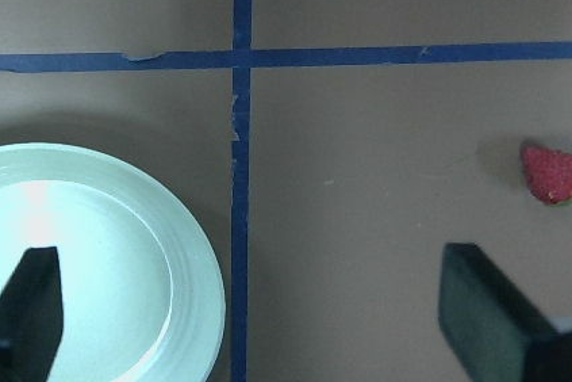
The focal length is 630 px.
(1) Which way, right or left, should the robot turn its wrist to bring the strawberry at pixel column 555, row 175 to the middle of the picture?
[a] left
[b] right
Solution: b
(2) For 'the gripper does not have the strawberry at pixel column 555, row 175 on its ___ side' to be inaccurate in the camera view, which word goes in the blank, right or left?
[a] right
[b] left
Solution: a
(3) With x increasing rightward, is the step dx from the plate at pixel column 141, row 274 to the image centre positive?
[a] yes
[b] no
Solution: a
